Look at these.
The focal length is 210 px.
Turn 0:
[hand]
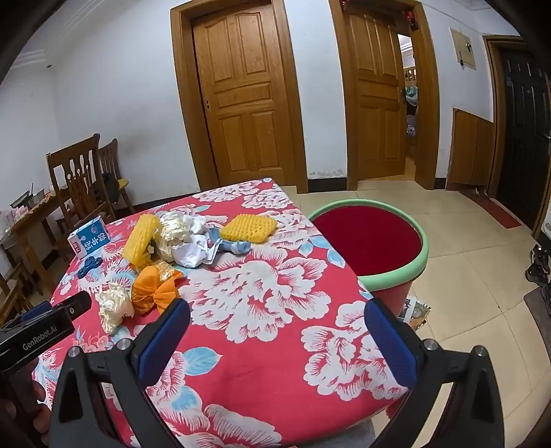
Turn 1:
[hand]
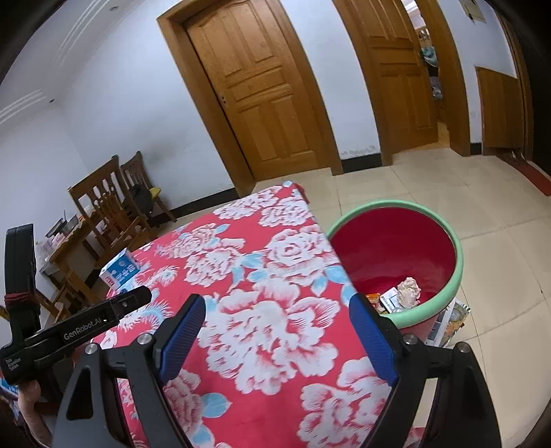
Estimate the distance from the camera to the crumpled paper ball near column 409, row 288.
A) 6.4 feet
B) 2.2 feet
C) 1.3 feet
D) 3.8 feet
C

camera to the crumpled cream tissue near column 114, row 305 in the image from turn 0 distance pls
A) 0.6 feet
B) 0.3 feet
A

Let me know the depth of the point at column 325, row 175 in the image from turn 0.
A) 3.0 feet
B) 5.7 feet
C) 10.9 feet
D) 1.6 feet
B

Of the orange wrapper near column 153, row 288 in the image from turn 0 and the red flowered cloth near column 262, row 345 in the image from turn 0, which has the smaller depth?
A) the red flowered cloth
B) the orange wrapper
A

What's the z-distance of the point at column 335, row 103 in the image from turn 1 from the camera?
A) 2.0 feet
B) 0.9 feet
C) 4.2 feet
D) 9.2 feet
C

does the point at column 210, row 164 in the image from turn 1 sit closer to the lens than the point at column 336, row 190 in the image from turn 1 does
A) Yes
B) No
B

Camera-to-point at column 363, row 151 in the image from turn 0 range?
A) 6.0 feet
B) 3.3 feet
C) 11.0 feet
A

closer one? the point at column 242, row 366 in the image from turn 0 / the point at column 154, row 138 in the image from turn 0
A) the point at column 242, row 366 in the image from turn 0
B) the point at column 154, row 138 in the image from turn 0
A

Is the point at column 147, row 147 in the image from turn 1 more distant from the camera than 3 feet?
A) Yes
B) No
A

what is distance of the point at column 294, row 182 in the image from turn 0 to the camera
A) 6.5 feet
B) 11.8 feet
A

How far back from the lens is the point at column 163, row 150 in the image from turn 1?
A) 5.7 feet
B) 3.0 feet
A

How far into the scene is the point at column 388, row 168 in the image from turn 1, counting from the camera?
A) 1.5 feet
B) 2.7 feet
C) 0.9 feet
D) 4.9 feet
D

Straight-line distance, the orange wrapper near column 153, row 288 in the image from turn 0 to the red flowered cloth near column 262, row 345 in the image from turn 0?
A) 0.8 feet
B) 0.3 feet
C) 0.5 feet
C

